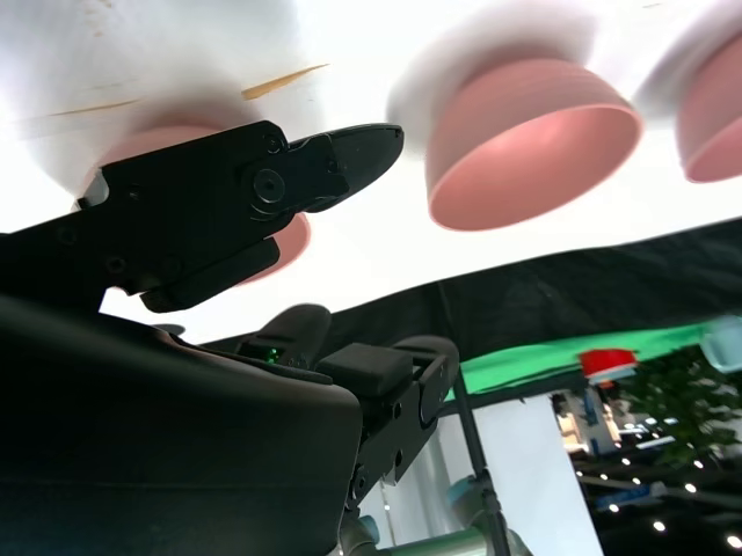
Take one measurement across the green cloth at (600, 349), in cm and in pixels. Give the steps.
True size ≈ 45.6 cm
Opposite edges: (464, 376), (702, 329)
Apparent size = √((702 - 464)² + (376 - 329)²) = 243 px
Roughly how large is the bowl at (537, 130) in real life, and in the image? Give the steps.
True size ≈ 10.9 cm
Opposite edges: (428, 186), (615, 92)
Apparent size = √((615 - 428)² + (186 - 92)²) = 209 px
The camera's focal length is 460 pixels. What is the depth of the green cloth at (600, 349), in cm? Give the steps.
Distance from the camera = focal length · true size / apparent size = 460 · 45.6 / 243 = 86.3 cm
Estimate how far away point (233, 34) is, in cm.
19.4
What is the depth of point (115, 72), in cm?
19.7
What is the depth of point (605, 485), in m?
4.776
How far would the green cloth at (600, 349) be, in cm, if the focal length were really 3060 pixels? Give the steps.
Distance from the camera = focal length · true size / apparent size = 3060 · 45.6 / 243 = 574.2 cm
